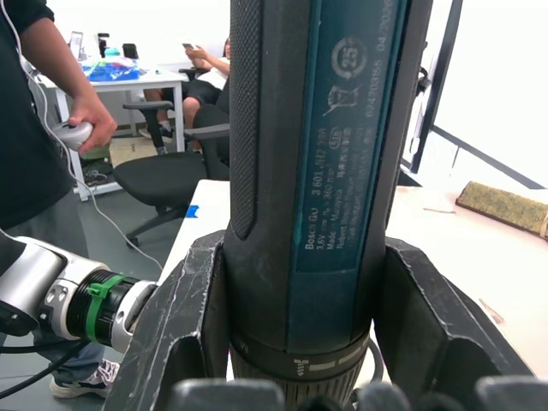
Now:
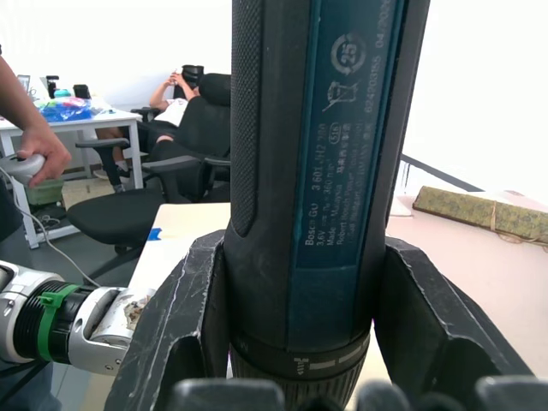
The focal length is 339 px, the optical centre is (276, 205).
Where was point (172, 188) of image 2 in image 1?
[212, 155]
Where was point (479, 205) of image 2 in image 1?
[529, 209]
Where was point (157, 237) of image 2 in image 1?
[194, 215]
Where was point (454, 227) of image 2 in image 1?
[498, 229]
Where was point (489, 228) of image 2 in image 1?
[538, 234]
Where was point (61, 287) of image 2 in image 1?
[107, 277]
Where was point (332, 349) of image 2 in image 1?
on the gripper
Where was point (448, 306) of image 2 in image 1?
on the gripper
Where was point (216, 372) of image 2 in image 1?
on the gripper
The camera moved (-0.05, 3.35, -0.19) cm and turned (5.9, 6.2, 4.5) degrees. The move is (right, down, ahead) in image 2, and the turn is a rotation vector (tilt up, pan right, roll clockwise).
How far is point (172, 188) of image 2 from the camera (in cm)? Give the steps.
Same point in image 1: (212, 155)
Lens distortion: small
Corrected for the turn = (212, 155) rotated by (-5.9, -6.2, -4.5) degrees = (171, 196)
Disparity in y = 196 − 188 = 8 px, too small to triangulate
Depth ≈ 131.4 cm
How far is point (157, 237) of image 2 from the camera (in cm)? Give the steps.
Same point in image 1: (194, 215)
Lens distortion: small
Corrected for the turn = (194, 215) rotated by (-5.9, -6.2, -4.5) degrees = (155, 259)
Disparity in y = 259 − 237 = 22 px
Pixels from centre = 259 − 205 = 54 px
Depth = (focal length × move down − pixels from centre × move ahead) ÷ disparity = (339 × 3.35 − 54 × (-0.19)) ÷ 22 = (1135.65 − (-10.26)) ÷ 22 = 1145.91 ÷ 22 = 52.1 cm
